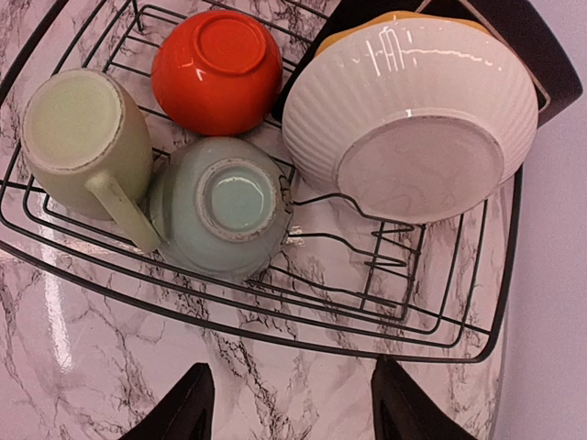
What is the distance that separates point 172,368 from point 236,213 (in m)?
0.159

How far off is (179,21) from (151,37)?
3.4cm

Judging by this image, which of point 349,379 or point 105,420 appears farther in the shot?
point 349,379

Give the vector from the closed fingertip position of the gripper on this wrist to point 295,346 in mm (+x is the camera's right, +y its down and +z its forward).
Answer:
(6, 68, 183)

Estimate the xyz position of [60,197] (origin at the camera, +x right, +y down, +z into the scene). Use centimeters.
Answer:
(-12.1, -1.1, 13.9)

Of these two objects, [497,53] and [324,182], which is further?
[324,182]

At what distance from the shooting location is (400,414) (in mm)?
67

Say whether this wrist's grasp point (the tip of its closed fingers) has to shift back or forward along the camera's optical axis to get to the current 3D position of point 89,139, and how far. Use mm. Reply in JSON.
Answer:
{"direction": "forward", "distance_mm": 33}

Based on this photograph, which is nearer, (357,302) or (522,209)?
(357,302)

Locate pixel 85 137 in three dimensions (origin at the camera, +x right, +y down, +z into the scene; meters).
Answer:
(-0.095, -0.038, 0.126)

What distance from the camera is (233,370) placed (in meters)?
0.262

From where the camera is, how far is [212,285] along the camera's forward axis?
26.2 cm

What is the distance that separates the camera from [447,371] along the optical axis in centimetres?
34.5

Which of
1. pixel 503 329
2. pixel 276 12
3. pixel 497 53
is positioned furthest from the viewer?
pixel 503 329

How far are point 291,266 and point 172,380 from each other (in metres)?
0.152

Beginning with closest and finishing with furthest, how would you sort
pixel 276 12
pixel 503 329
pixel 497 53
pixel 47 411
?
1. pixel 497 53
2. pixel 47 411
3. pixel 276 12
4. pixel 503 329

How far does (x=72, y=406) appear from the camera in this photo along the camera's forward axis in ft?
0.684

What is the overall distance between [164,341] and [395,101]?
253mm

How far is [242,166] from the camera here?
0.198 metres

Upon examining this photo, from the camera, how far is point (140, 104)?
0.825 ft

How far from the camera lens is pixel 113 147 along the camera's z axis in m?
0.131

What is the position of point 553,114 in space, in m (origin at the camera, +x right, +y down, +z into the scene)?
(0.235, -0.091, 0.198)

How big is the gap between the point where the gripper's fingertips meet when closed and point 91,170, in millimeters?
123

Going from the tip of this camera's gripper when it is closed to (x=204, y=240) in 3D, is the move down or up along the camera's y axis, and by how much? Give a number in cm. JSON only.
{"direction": "up", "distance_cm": 3.7}

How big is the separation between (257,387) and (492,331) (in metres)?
0.221

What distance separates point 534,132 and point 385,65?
130mm

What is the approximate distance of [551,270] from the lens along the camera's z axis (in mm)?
345
